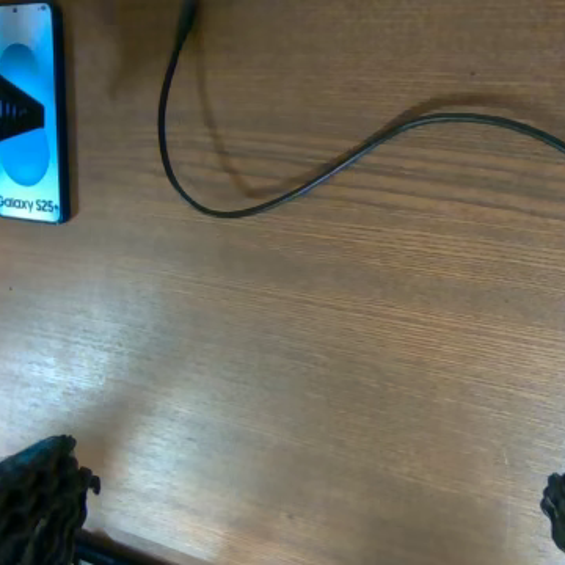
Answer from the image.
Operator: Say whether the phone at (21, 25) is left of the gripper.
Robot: yep
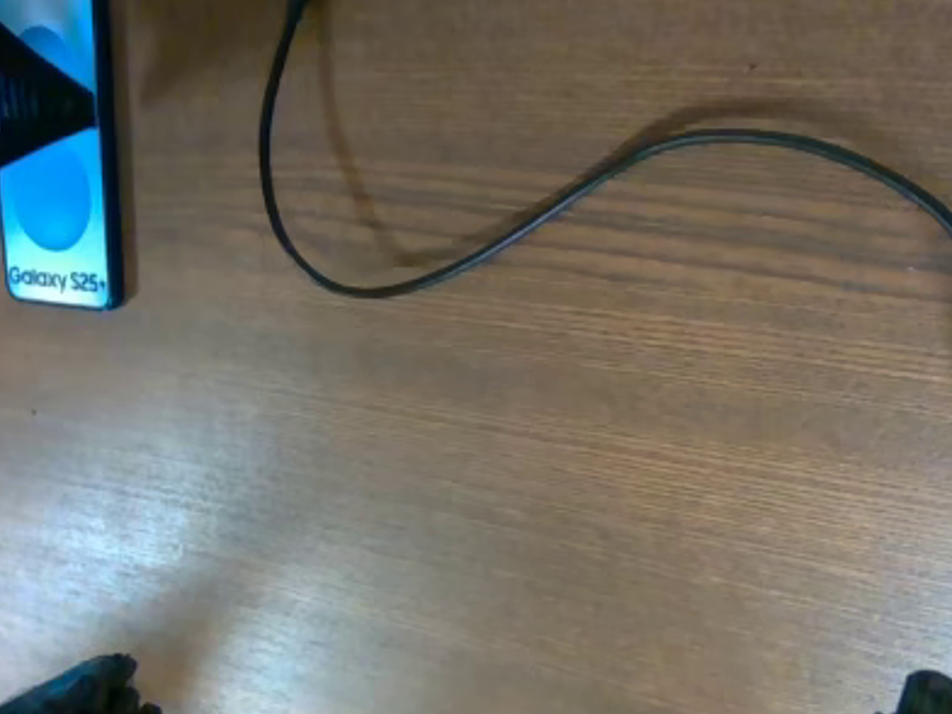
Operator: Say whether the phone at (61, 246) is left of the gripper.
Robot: yep
